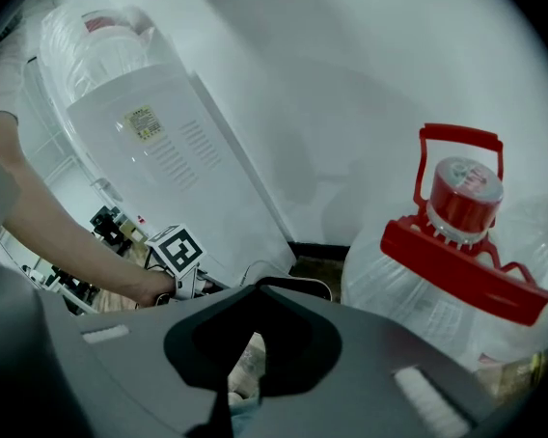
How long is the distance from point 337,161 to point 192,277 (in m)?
0.356

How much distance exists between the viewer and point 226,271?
375 mm

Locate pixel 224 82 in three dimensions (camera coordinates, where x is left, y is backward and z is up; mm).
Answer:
(105, -239, 305)

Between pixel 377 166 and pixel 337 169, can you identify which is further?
pixel 337 169

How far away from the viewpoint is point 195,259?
212 mm

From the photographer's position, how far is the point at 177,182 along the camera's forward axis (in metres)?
0.250

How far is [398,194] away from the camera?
276 millimetres

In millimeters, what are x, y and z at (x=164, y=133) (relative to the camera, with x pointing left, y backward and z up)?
(209, -212, 166)

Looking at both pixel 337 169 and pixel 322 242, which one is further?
pixel 322 242

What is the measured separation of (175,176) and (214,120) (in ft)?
0.560

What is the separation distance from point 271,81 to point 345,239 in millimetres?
478

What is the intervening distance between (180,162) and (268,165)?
0.218 meters

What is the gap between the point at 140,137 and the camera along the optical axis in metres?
0.179

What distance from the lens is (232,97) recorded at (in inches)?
10.39

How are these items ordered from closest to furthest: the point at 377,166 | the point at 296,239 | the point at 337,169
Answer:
the point at 377,166
the point at 337,169
the point at 296,239

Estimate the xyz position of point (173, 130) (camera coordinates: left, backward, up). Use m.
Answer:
(0.198, -0.224, 0.177)

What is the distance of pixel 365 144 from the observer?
0.240 metres

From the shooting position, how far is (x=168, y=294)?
0.601 ft

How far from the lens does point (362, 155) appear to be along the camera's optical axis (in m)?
0.259

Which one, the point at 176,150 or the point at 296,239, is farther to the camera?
the point at 296,239

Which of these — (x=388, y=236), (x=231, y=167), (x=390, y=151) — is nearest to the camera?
(x=388, y=236)

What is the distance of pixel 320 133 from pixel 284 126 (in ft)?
0.260

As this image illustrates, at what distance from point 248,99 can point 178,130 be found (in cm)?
16.4
